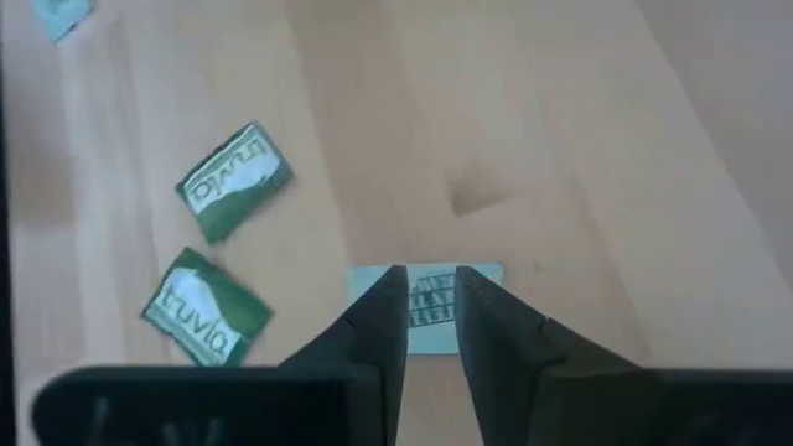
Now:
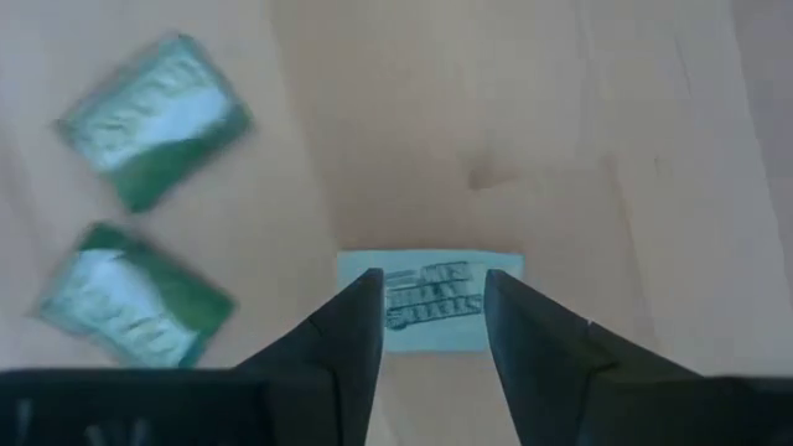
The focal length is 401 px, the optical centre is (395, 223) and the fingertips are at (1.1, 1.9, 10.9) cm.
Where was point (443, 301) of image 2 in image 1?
[433, 308]
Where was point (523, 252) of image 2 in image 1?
[503, 261]
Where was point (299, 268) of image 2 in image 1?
[321, 281]
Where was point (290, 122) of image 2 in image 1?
[320, 172]
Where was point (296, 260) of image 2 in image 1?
[319, 275]
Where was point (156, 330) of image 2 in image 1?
[215, 331]
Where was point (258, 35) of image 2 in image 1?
[302, 117]
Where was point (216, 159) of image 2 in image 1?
[269, 202]
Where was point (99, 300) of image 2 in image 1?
[180, 306]
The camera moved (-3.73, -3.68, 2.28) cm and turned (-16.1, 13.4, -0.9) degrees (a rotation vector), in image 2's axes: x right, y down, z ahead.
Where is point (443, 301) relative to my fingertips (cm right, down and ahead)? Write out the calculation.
Same point in image 1: (433, 308)
Lens distortion: small
With the camera's turn undone = (433, 308) rotated by (16.1, -13.4, 0.9) degrees = (338, 194)
Parallax in y = 194 - 301 = -107 px
Pixels from centre = 194 - 223 = -29 px
Depth = (focal length × move down - pixels from centre × move ahead) / parallax = (401 × (-3.68) - (-29) × 2.28) / (-107) = (-1475.68 - (-66.12)) / (-107) = -1409.56 / (-107) = 13.2 cm
Right of the camera = (x - centre x) × depth / focal length = (443 - 395) × 13.2 / 401 = 1.6 cm
Down from the camera = (y - centre y) × depth / focal length = (301 - 223) × 13.2 / 401 = 2.6 cm
Offset = (right, down, depth) - fingertips = (1.6, 2.6, 13.2) - (1.1, 1.9, 10.9) = (0.5, 0.7, 2.3) cm
Between the fingers? no
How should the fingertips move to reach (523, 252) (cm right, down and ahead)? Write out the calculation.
Same point in image 1: (503, 261)
Lens distortion: small
With the camera's turn undone = (503, 261) rotated by (16.1, -13.4, 0.9) degrees = (407, 148)
Parallax in x = 407 - 523 = -116 px
Pixels from centre = 407 - 395 = 12 px
Depth = (focal length × move right - pixels from centre × move ahead) / parallax = (401 × (-3.73) - 12 × 2.28) / (-116) = (-1495.73 - 27.36) / (-116) = -1523.09 / (-116) = 13.1 cm
Right of the camera = (x - centre x) × depth / focal length = (523 - 395) × 13.1 / 401 = 4.2 cm
Down from the camera = (y - centre y) × depth / focal length = (252 - 223) × 13.1 / 401 = 0.9 cm
Offset = (right, down, depth) - fingertips = (4.2, 0.9, 13.1) - (1.1, 1.9, 10.9) = (3.1, -1.0, 2.2) cm
Between the fingers? no
